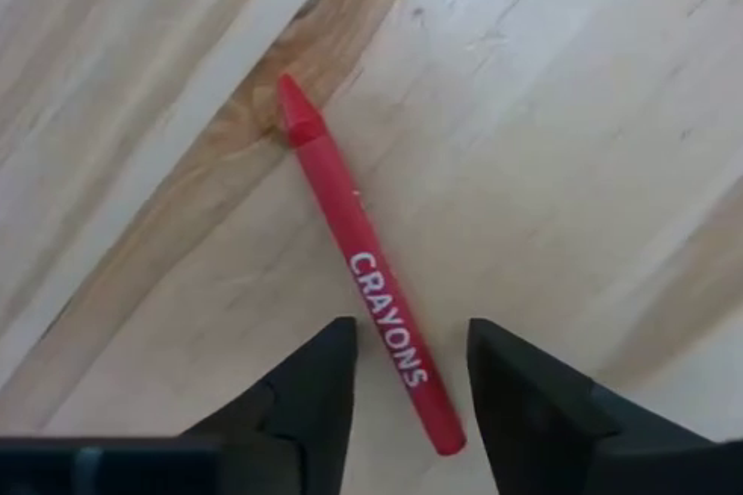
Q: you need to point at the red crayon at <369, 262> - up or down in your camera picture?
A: up
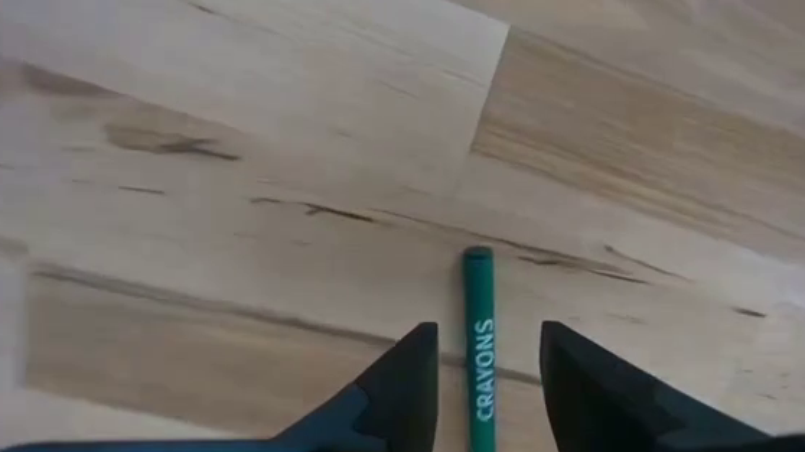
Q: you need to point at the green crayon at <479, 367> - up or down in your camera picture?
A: down
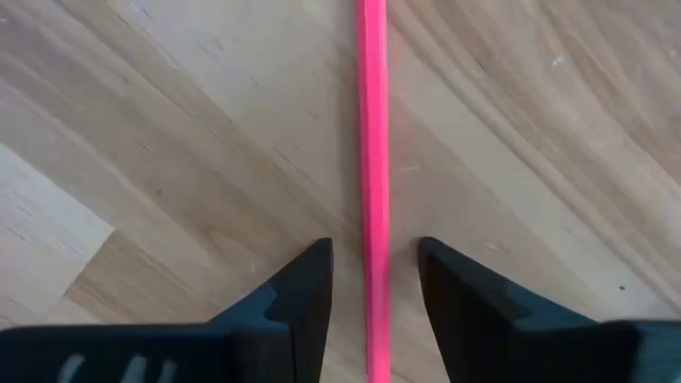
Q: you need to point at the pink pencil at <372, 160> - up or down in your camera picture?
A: up
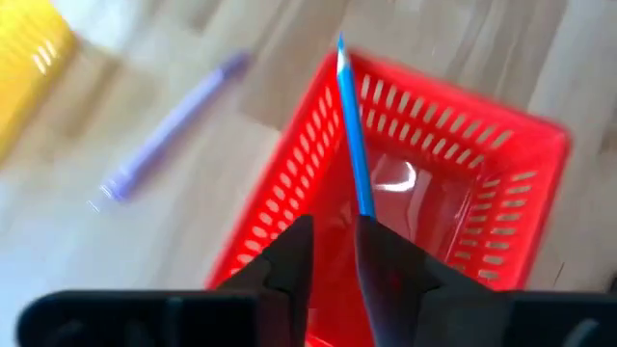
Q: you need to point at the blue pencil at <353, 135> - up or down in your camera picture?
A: up
